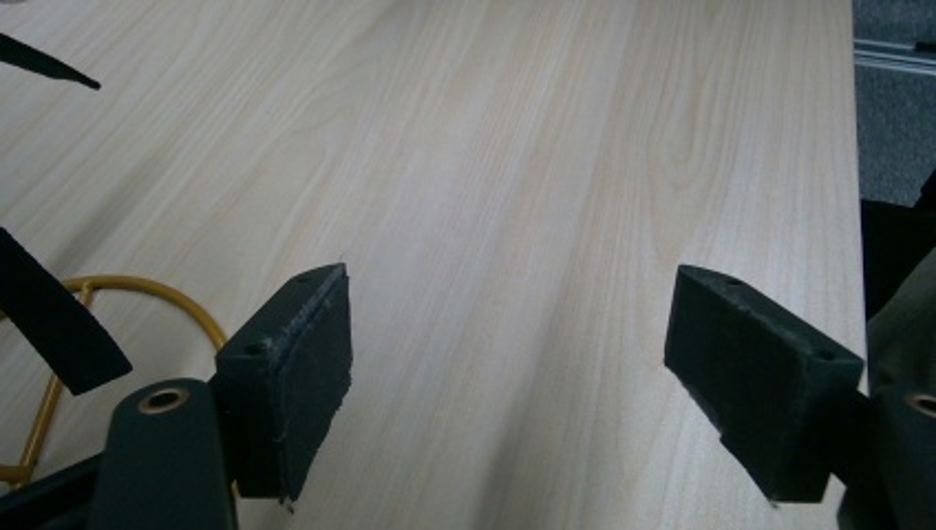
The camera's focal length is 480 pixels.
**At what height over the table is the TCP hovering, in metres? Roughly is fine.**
Approximately 0.07 m

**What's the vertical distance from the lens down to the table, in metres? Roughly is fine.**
Approximately 0.17 m

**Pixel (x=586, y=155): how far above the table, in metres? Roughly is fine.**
Approximately 0.00 m

